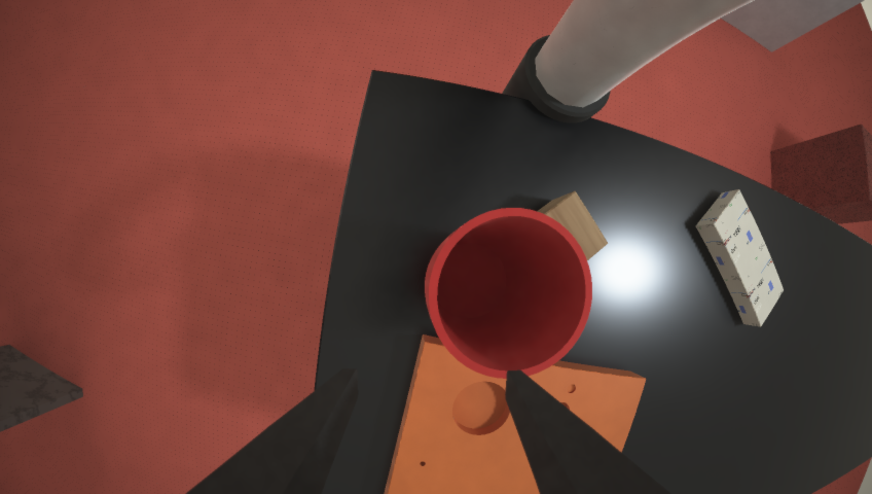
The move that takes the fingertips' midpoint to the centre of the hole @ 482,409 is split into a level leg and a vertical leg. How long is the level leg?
85 mm
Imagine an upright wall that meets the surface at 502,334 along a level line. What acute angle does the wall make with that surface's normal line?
86°
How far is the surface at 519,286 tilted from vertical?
5°
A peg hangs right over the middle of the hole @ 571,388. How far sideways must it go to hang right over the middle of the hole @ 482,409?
79 mm
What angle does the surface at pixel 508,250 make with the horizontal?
85°
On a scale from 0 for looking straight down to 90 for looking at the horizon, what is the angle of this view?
5°
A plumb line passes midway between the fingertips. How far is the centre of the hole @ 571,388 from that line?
141 mm
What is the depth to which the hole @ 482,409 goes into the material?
13 mm
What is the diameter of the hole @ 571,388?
8 mm
